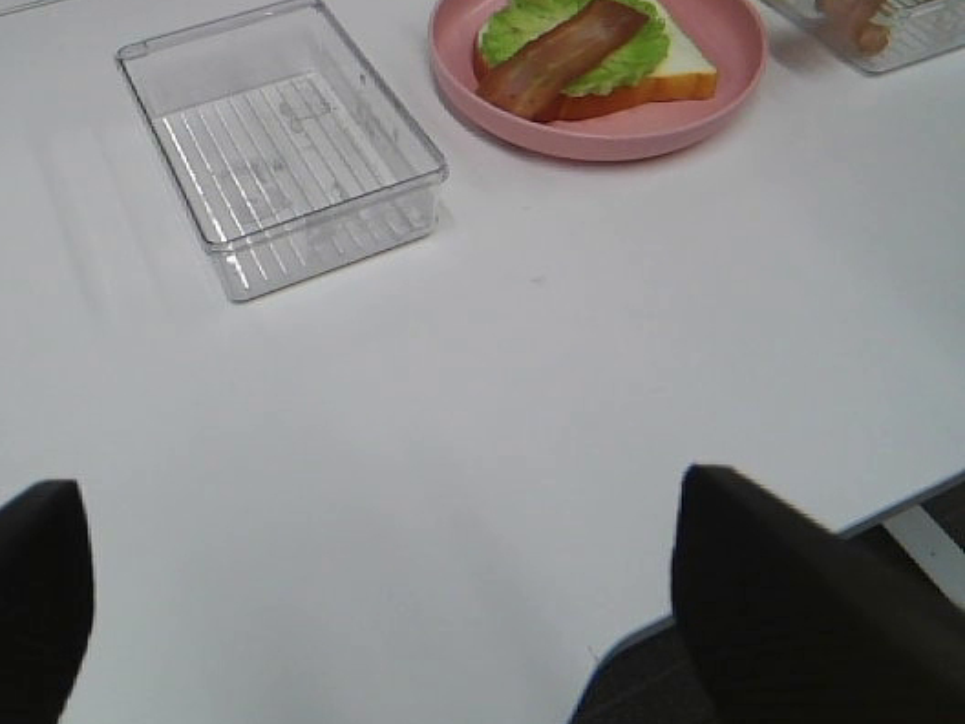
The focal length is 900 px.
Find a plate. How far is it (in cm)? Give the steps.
Location: (711, 10)
Endpoints: (432, 53), (766, 53)
Apparent size = 766 - 432 = 334 px
Real size ≈ 20.2 cm
Depth = focal length × real size / apparent size = 900 × 20.2 / 334 = 54.4 cm
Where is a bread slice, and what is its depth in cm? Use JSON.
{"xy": [682, 77], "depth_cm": 54.8}
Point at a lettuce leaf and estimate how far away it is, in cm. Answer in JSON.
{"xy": [536, 8], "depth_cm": 59.0}
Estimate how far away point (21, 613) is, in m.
0.099
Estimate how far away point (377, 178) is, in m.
0.529
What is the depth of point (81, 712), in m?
0.339
